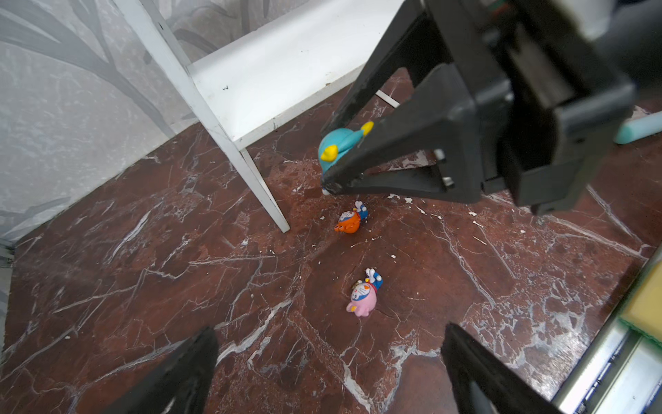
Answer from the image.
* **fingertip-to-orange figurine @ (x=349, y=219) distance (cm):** 21.7
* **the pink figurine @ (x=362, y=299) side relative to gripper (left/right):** right
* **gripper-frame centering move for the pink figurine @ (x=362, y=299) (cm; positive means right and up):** 3.8, -11.1
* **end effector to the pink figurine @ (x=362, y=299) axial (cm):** 12.3
